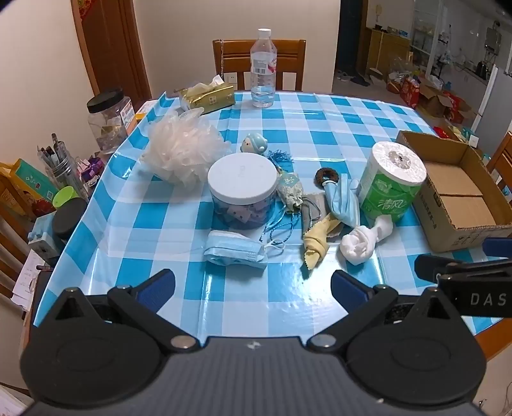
* **the white-lidded jar at column 242, row 181 grip opening (inches):** 3.5
* **real distance the white-lidded jar at column 242, row 181 to the figurine at column 255, row 143 (inches):** 5.6
* **greater camera distance (the white-lidded jar at column 242, row 181, the figurine at column 255, row 143):** figurine
